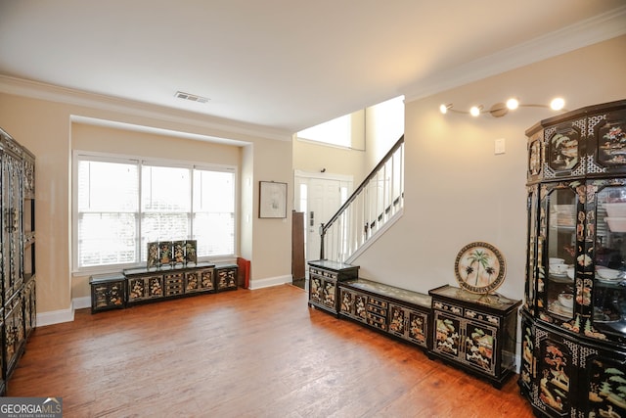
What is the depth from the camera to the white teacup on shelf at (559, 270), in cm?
205.5
